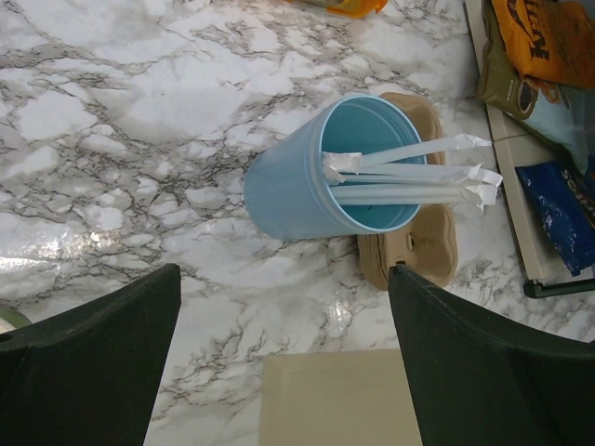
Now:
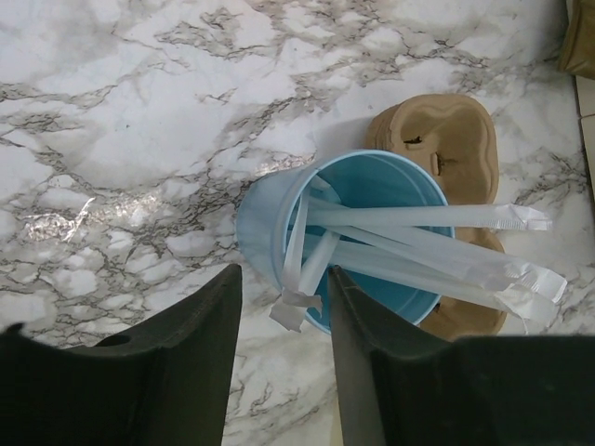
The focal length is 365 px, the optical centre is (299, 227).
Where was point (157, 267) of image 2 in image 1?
[176, 213]
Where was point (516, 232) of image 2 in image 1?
[455, 222]
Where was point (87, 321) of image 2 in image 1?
[110, 254]
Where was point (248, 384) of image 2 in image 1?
[246, 330]
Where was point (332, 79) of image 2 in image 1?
[320, 85]
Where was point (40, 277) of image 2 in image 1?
[73, 209]
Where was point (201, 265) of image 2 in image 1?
[213, 216]
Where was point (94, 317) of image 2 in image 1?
[116, 251]
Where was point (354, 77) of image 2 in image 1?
[336, 86]
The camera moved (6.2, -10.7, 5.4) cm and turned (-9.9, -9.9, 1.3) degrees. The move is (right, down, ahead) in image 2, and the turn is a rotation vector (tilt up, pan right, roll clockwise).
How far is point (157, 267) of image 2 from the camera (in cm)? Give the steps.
Match in image 1: (176, 213)
Lens distortion: small
Without the rotation = (176, 213) rotated by (9.9, 9.9, -1.3) degrees = (240, 153)
Disparity in y = 153 − 267 = -114 px
Pixels from centre = 153 − 227 = -74 px
Depth = (focal length × move down − pixels from centre × move ahead) / disparity = (365 × (-10.7) − (-74) × 5.4) / (-114) = (-3905.5 − (-399.6)) / (-114) = -3505.9 / (-114) = 30.8 cm
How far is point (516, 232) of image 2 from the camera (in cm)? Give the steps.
Match in image 1: (455, 222)
Lens distortion: small
Without the rotation = (455, 222) rotated by (9.9, 9.9, -1.3) degrees = (540, 150)
Disparity in y = 150 − 232 = -82 px
Pixels from centre = 150 − 227 = -77 px
Depth = (focal length × move down − pixels from centre × move ahead) / disparity = (365 × (-10.7) − (-77) × 5.4) / (-82) = (-3905.5 − (-415.8)) / (-82) = -3489.7 / (-82) = 42.6 cm
